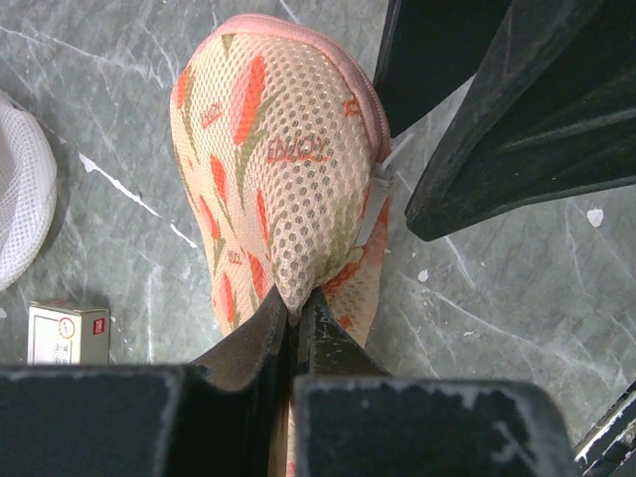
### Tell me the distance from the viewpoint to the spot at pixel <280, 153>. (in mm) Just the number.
122

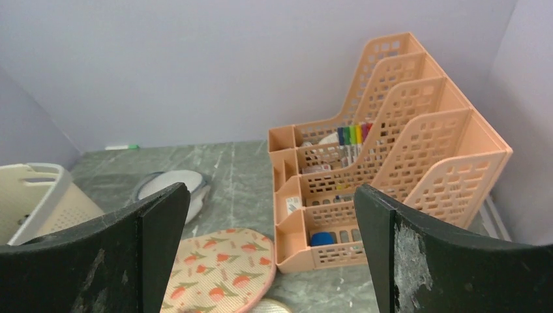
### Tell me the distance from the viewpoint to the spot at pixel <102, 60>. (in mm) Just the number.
692

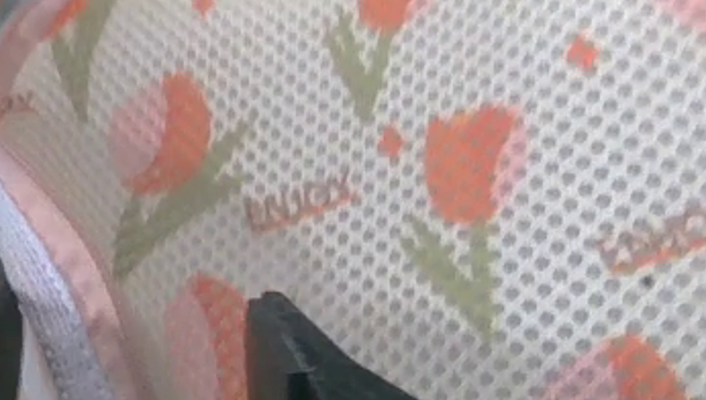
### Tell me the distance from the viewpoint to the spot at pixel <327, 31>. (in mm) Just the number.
187

